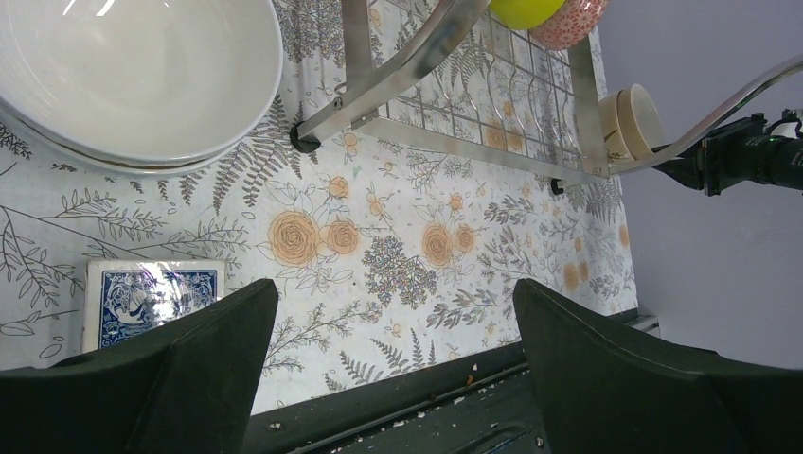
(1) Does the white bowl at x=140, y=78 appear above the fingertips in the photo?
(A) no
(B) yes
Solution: B
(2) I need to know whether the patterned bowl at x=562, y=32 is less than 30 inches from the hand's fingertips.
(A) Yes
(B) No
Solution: A
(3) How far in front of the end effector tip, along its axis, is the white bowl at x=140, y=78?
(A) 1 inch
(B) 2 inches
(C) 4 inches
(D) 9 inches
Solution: C
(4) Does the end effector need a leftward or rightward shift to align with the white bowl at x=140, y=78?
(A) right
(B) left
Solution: B
